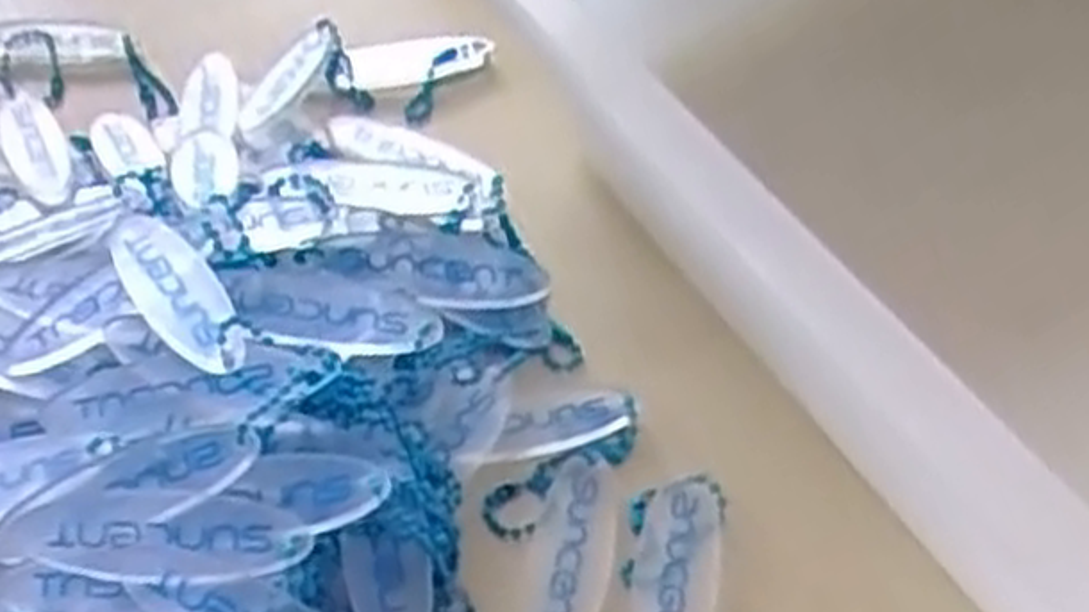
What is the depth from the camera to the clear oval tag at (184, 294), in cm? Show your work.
Edge pixels: (123, 218), (231, 368)
Real span across the line of sight ≈ 4.0 cm
Span in the image = √((231 − 123)² + (368 − 218)²) = 185 px
Focal length ≈ 1370 px
Depth = focal length × real span ÷ span in the image = 1370 × 4.0 ÷ 185 = 29.6 cm
